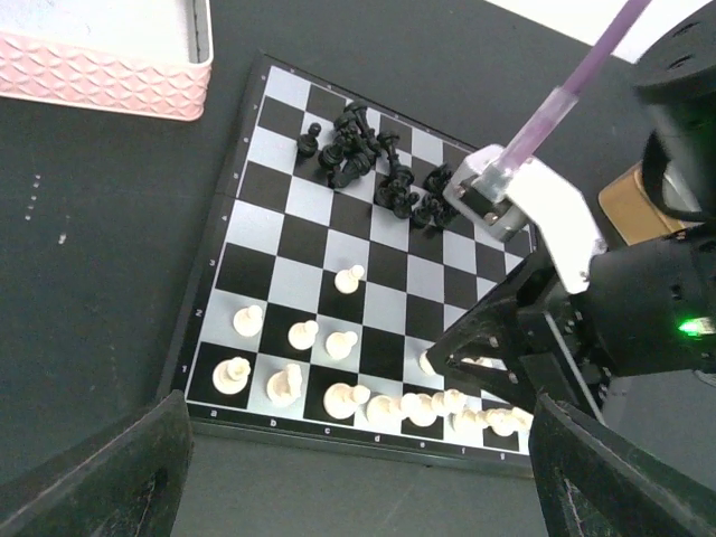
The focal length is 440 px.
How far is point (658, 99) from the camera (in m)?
0.125
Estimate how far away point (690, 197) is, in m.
0.145
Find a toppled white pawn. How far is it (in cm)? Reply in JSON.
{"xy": [250, 318], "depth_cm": 23.7}
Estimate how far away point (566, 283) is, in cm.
18.8
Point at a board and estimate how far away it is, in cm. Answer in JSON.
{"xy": [282, 232], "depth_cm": 28.5}
